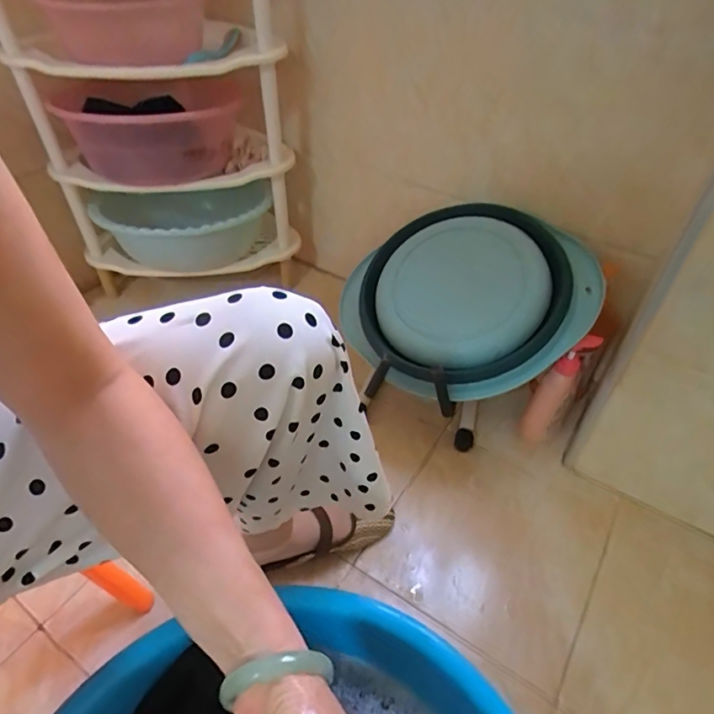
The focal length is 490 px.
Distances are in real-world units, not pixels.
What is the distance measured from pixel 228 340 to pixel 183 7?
0.721m

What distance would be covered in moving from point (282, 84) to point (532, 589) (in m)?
0.984

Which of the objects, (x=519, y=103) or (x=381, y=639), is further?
(x=519, y=103)

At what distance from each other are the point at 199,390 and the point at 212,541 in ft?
0.340

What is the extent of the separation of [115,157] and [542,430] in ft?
2.900

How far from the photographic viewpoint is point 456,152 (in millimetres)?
892

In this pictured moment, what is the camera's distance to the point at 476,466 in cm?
84.9

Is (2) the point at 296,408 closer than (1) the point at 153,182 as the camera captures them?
Yes

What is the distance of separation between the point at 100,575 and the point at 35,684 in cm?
14.9

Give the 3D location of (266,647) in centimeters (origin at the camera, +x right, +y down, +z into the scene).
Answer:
(-5.4, 17.2, 29.3)

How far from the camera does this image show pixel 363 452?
0.473 meters

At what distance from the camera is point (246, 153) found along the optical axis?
98.0 centimetres

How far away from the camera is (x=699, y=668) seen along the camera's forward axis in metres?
0.612

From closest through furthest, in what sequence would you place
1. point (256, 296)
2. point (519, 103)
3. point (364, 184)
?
point (256, 296) → point (519, 103) → point (364, 184)

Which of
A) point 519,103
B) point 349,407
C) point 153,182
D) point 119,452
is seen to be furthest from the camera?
point 153,182

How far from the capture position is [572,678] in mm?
619

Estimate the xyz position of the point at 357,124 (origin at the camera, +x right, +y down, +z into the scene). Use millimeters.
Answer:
(1, -457, 972)

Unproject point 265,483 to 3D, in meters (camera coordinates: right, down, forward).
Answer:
(-0.085, 0.118, 0.461)

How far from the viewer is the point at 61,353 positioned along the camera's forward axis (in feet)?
0.919

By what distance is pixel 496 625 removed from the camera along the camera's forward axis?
2.196 feet

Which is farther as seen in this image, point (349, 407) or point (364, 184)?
point (364, 184)

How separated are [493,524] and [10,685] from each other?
0.679m

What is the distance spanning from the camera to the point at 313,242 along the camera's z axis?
1.177 m
